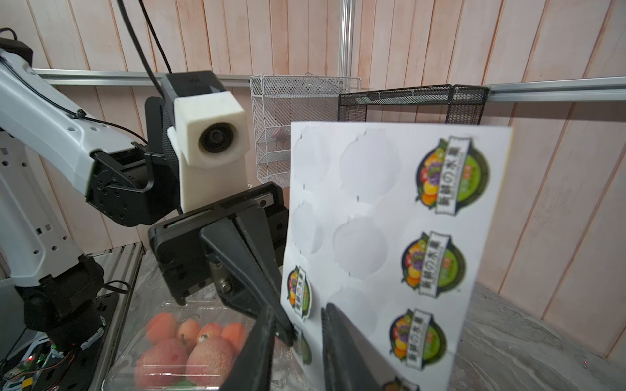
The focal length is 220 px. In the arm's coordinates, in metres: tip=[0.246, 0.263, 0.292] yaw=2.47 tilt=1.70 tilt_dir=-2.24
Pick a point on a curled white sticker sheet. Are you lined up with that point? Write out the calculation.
Curled white sticker sheet: at (394, 190)
Going straight down, the gripper lands at: (302, 358)
Gap right in the picture ≈ 0.032 m
Gap up in the picture ≈ -0.004 m
Picture right, in the arm's axes = (cos(yaw), sin(yaw)) = (cos(2.47), sin(2.47)) = (-0.783, 0.622)
Picture up, in the arm's axes = (-sin(yaw), cos(yaw)) = (-0.622, -0.783)
Move = gap right × picture right + gap up × picture up = 0.032 × (-0.783, 0.622) + (-0.004) × (-0.622, -0.783) = (-0.023, 0.023) m
Target = tip + move = (0.246, 0.263) + (-0.023, 0.023) = (0.223, 0.286) m
Length of the move = √((-0.023)² + 0.023²) = 0.033 m
Lined up (within 0.02 m)? 0.033 ≥ 0.02, so no
